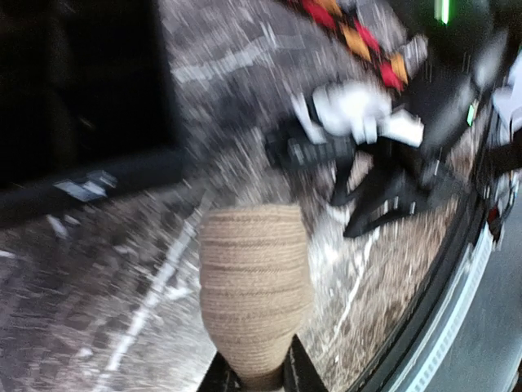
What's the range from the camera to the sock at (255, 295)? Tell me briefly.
Along the camera's viewing axis, the sock at (255, 295) is 66 millimetres out.

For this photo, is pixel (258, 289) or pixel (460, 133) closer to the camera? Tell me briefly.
Looking at pixel (258, 289) and pixel (460, 133), the camera sits closer to pixel (258, 289).

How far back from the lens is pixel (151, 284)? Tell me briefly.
From where the picture was taken, pixel (151, 284) is about 206 millimetres away.

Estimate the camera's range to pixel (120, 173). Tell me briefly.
In this image, the depth of pixel (120, 173) is roughly 145 millimetres.

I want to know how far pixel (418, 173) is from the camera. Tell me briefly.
Relative to the camera, pixel (418, 173) sits at a depth of 142 millimetres.

